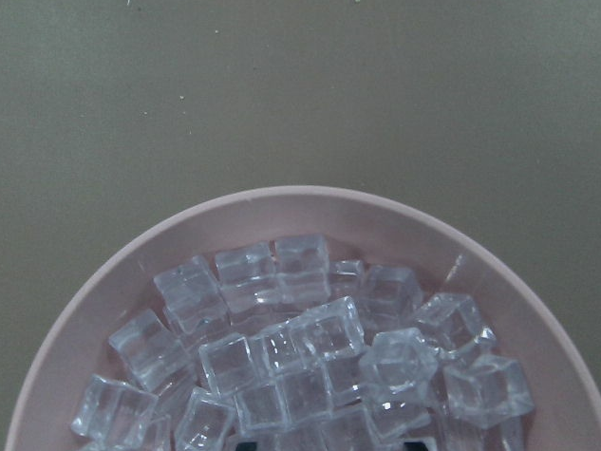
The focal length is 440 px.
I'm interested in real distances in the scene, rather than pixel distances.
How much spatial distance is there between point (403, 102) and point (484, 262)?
0.145 meters

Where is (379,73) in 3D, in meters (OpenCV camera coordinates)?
(0.048, -0.092, 0.269)

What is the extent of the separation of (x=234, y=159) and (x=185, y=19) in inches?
4.13

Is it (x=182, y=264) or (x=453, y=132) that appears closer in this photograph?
(x=182, y=264)

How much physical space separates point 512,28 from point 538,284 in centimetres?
15.3

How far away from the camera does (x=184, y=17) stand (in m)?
0.292

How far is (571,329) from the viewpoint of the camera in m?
0.230

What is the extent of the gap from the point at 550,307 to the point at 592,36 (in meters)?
0.162

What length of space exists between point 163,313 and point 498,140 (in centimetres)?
20.3

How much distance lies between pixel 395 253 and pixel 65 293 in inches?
7.88

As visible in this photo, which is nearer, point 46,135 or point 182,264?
point 182,264

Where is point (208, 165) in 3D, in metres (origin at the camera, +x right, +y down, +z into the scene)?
(-0.056, -0.037, 0.270)

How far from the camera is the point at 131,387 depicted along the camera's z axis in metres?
0.178

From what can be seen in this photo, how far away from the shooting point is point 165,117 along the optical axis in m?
0.279

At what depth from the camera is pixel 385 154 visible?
25.9cm

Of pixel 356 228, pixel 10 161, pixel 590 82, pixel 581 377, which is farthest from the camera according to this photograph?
pixel 10 161

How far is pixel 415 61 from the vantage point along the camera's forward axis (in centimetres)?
26.8

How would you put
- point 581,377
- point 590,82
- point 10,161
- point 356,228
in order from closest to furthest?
point 581,377 → point 356,228 → point 590,82 → point 10,161

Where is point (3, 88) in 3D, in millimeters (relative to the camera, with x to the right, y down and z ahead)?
(-201, -92, 297)

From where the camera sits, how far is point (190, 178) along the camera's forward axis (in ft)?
0.885

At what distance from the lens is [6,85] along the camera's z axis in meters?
0.297

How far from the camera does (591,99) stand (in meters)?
0.252
